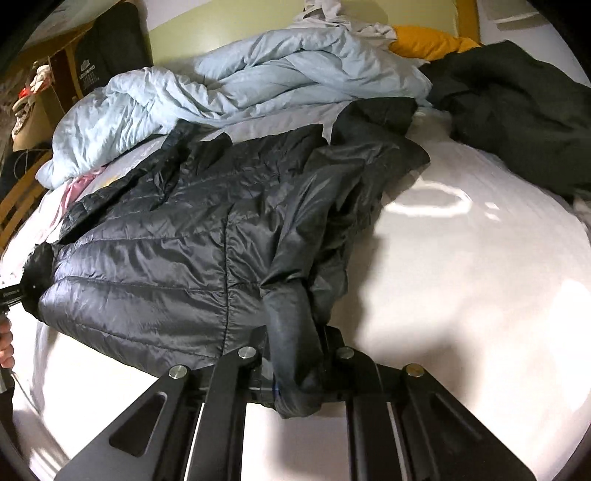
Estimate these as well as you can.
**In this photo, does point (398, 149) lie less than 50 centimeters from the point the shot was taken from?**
Yep.

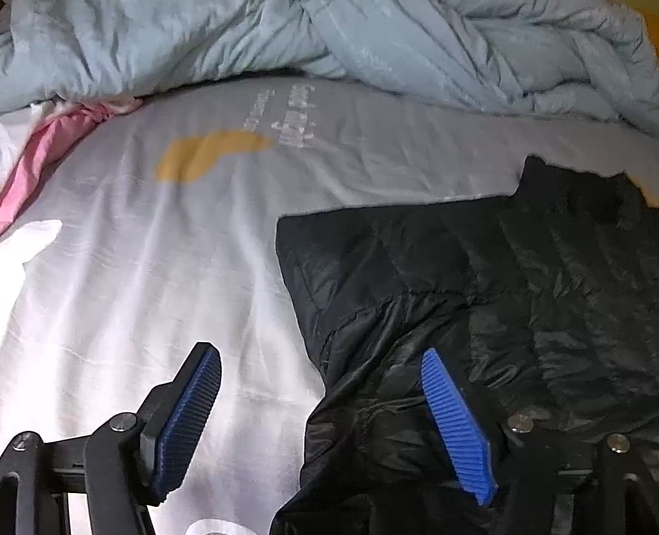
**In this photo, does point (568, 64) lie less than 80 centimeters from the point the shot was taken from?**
Yep.

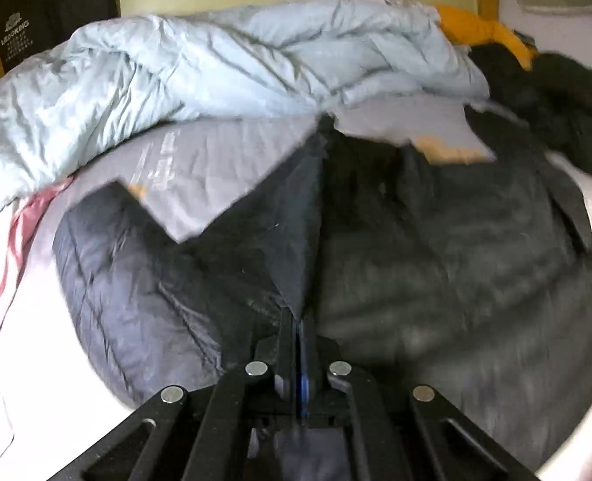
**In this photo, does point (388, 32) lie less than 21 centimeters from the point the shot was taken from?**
Nope.

